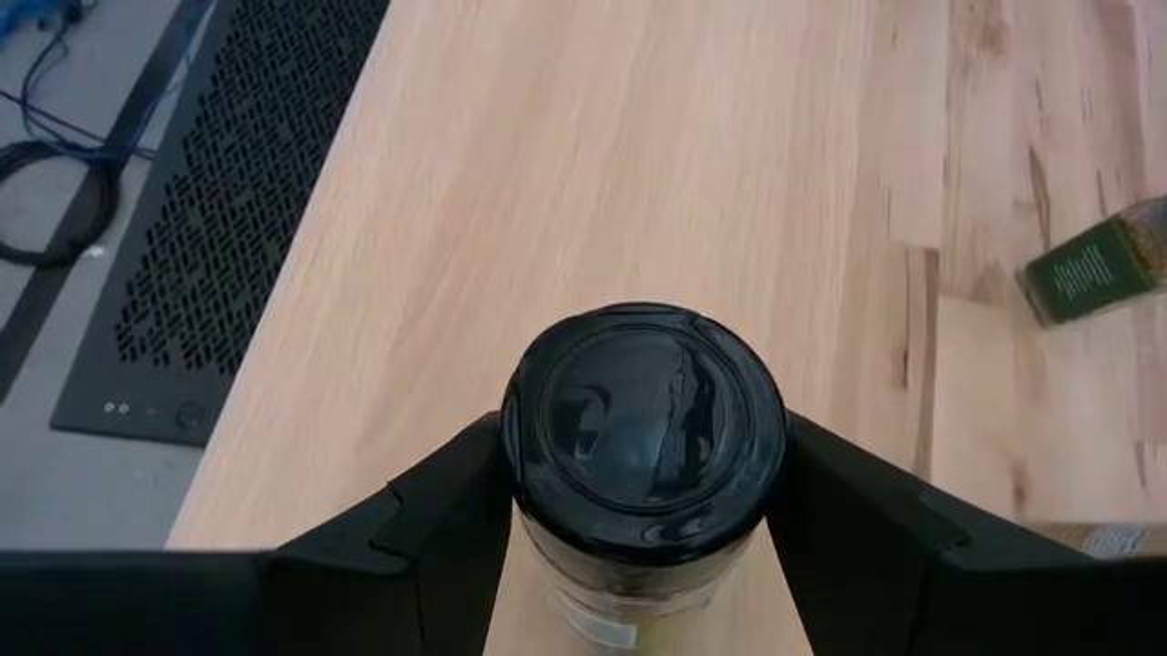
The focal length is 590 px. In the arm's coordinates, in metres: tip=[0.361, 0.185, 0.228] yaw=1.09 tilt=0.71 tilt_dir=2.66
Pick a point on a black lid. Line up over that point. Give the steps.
Black lid: pixel (646, 412)
Where the gripper would land: (643, 436)
Error right in the image ≈ -0.002 m
Error up in the image ≈ -0.001 m
Image right, in the arm's axes = (cos(yaw), sin(yaw)) = (cos(1.09), sin(1.09)) = (0.462, 0.887)
Image up, in the arm's axes = (-sin(yaw), cos(yaw)) = (-0.887, 0.462)
Move = error right × image right + error up × image up = -0.002 × (0.462, 0.887) + (-0.001) × (-0.887, 0.462) = (0.000, -0.002) m
New position = tip + move = (0.361, 0.185) + (0.000, -0.002) = (0.361, 0.183) m
Distance to move = √(0.000² + (-0.002)²) = 0.002 m
Lined up to begin with (within 0.02 m)? 0.002 < 0.02, so yes
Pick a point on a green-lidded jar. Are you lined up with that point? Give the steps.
Green-lidded jar: pixel (1104, 266)
Where the gripper would land: (643, 436)
Error right in the image ≈ 0.264 m
Error up in the image ≈ 0.123 m
Image right, in the arm's axes = (cos(yaw), sin(yaw)) = (cos(1.09), sin(1.09)) = (0.462, 0.887)
Image up, in the arm's axes = (-sin(yaw), cos(yaw)) = (-0.887, 0.462)
Move = error right × image right + error up × image up = 0.264 × (0.462, 0.887) + 0.123 × (-0.887, 0.462) = (0.013, 0.291) m
New position = tip + move = (0.361, 0.185) + (0.013, 0.291) = (0.374, 0.476) m
Distance to move = √(0.013² + 0.291²) = 0.291 m
Lined up (within 0.02 m)? 0.291 ≥ 0.02, so no
